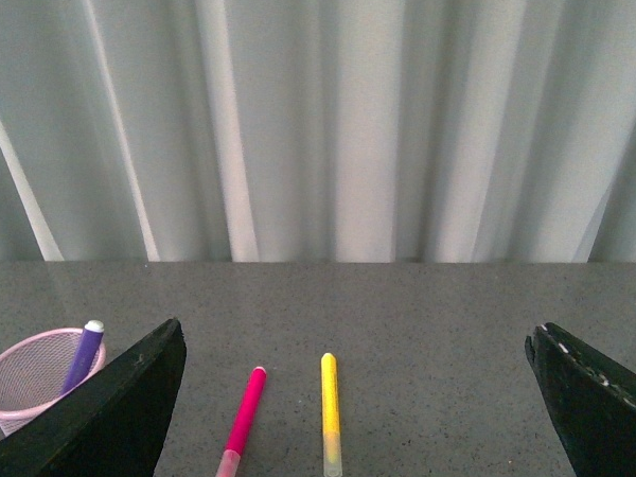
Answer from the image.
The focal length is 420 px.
> Say whether the spot at (338,276) sits closer to the lens than the spot at (305,396) does.
no
> How far is the spot at (205,231) away from the spot at (327,417) (inches)?
That's roughly 15.2 inches.
> Guess how far the spot at (17,201) is from the lens. Answer in inches.
Looks like 24.5 inches.
